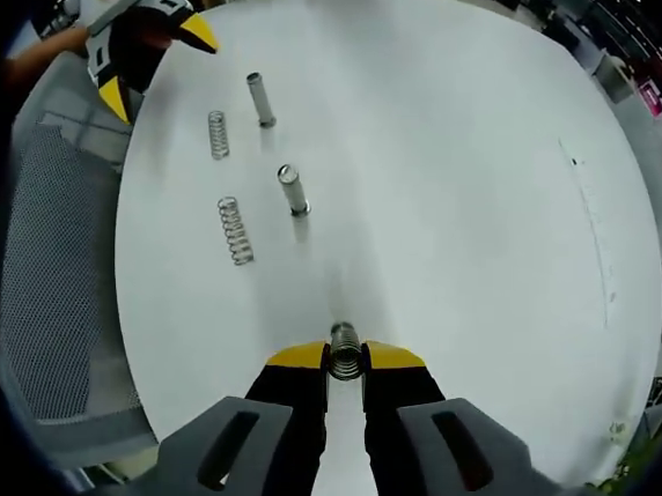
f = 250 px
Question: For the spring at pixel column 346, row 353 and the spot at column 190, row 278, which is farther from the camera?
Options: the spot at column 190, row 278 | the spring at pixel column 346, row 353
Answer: the spot at column 190, row 278

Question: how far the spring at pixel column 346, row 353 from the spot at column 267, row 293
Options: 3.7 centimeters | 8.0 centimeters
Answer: 8.0 centimeters

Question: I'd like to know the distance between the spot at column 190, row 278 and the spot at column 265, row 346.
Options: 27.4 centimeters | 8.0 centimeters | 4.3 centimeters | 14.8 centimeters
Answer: 8.0 centimeters

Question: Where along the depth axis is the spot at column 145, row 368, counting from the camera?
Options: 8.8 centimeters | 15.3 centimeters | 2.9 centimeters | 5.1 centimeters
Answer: 15.3 centimeters

